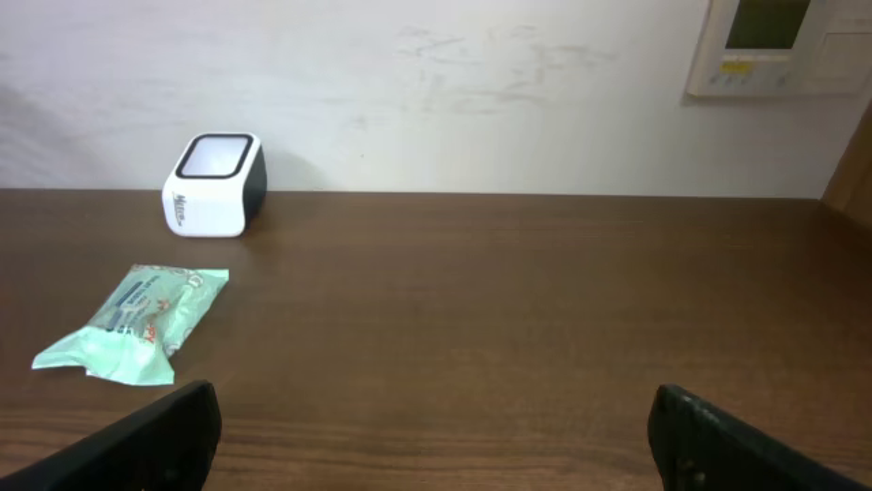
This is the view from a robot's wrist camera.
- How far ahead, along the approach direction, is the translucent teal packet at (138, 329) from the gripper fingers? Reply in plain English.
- In the gripper's forward direction, the gap from the tips to the translucent teal packet at (138, 329) measures 7.2 in.
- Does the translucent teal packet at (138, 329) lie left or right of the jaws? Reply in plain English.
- Horizontally, the translucent teal packet at (138, 329) is offset from the gripper to the left.
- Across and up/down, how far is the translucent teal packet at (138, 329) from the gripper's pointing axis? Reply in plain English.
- The alignment correction needed for the translucent teal packet at (138, 329) in the end effector's frame is 8.2 in left and 4.4 in down.
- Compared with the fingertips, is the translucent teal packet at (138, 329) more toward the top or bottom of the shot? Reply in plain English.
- The translucent teal packet at (138, 329) is nearer the top of the shot than the fingertips.
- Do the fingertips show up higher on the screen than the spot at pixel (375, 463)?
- Yes.
